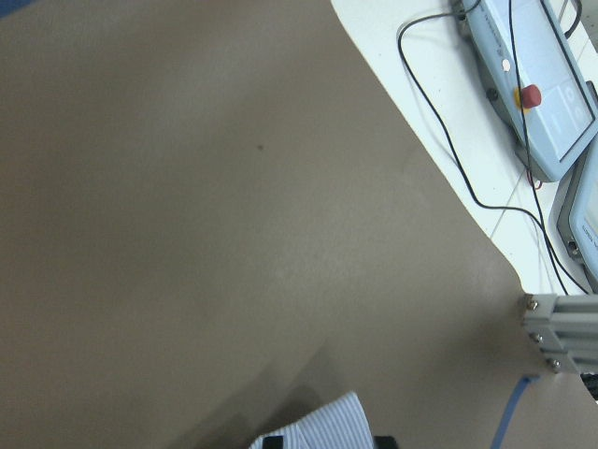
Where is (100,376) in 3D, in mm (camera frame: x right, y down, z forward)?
(-86, 64, 187)

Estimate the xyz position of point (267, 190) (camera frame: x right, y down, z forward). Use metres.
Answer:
(-0.018, -0.021, 0.248)

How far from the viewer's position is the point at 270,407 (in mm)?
228

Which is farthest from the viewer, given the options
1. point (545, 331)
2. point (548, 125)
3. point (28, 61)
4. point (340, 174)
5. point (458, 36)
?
point (548, 125)

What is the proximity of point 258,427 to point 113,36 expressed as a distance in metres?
0.208

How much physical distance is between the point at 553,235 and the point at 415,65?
1.072 feet

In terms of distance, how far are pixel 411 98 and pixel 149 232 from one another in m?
0.384

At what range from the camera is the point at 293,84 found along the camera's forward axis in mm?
270

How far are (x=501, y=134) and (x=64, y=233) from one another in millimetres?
566

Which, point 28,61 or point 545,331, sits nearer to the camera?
point 28,61

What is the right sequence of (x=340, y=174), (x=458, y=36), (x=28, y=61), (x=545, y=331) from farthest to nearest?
1. (x=458, y=36)
2. (x=545, y=331)
3. (x=340, y=174)
4. (x=28, y=61)

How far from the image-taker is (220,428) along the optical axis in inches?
8.34

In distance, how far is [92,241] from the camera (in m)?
0.193

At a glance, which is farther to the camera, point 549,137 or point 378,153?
point 549,137

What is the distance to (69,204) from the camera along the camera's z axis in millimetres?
190

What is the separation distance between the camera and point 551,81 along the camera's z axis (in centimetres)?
63.1

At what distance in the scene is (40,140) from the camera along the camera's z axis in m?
0.187

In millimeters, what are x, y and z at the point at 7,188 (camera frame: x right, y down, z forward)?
(-120, -16, 178)

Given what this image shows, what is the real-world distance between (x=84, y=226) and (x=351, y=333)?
16.0cm

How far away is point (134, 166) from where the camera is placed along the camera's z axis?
0.683 ft

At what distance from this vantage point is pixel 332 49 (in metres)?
0.292

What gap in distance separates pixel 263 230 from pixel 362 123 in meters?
0.111
